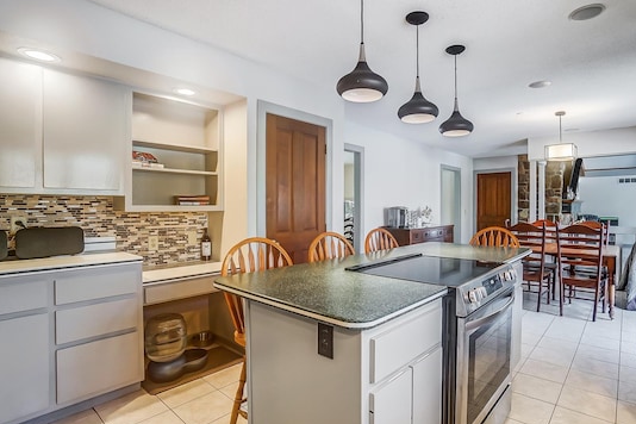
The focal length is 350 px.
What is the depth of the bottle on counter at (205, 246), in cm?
325.2
